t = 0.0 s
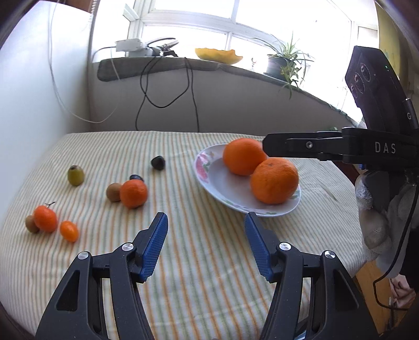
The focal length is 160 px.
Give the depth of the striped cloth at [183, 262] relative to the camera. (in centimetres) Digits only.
15.2
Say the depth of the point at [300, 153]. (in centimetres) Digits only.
10.5
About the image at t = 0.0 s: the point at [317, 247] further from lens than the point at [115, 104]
No.
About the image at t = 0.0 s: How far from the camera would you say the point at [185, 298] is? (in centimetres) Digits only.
11.9
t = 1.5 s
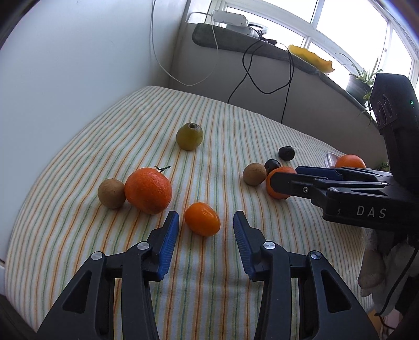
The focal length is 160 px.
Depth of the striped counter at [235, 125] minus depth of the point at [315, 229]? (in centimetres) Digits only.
11.7
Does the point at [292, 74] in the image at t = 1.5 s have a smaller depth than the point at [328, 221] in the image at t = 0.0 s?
No.
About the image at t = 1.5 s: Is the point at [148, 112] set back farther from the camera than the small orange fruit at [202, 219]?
Yes.
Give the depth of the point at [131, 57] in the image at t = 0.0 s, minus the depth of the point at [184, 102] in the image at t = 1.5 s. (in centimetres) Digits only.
14.1
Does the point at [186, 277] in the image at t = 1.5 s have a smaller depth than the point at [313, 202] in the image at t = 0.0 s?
Yes.
